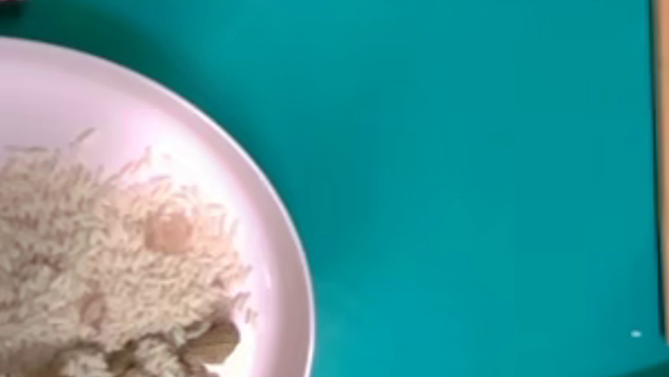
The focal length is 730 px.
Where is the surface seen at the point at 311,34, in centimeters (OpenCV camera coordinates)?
(-0.7, -5.0, 23.9)

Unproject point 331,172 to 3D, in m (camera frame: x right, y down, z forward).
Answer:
(-0.001, -0.005, 0.252)

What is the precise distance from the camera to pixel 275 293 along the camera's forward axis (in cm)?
24.6

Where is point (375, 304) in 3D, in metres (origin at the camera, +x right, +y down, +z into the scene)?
(0.016, 0.044, 0.270)

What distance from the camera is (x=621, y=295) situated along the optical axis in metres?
0.300

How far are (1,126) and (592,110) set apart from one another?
7.99 inches

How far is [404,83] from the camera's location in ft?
0.823

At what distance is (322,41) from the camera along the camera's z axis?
240 mm

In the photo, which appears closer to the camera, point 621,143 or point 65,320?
point 65,320

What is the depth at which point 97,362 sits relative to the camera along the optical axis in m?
0.223

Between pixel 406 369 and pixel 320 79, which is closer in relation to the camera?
pixel 320 79

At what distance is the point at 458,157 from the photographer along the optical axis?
0.263m

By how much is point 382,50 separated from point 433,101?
2.6 centimetres

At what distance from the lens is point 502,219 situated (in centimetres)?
27.5

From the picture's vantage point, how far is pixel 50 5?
0.217 m

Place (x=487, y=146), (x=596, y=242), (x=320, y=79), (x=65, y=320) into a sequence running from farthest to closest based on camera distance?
(x=596, y=242) > (x=487, y=146) > (x=320, y=79) > (x=65, y=320)

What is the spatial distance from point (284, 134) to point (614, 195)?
0.137 meters

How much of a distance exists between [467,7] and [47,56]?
13.5 cm

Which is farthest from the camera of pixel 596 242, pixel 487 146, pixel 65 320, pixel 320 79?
pixel 596 242

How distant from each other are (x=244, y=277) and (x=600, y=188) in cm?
14.4

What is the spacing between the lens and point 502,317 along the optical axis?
28.6cm

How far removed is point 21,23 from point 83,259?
7.1cm
